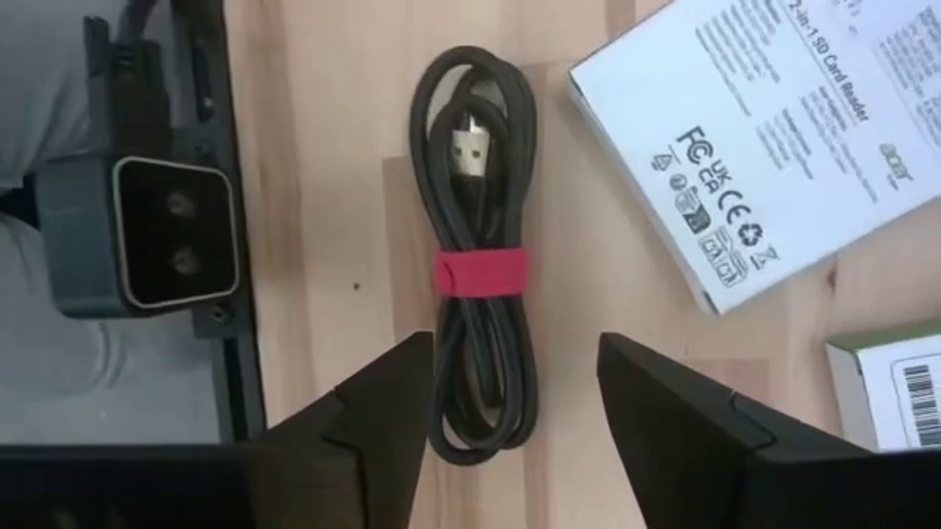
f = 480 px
Q: How far would my fingertips travel in a straight line to get to the box at (x=759, y=102)?
A: 2.5 inches
B: 3.8 inches
A: B
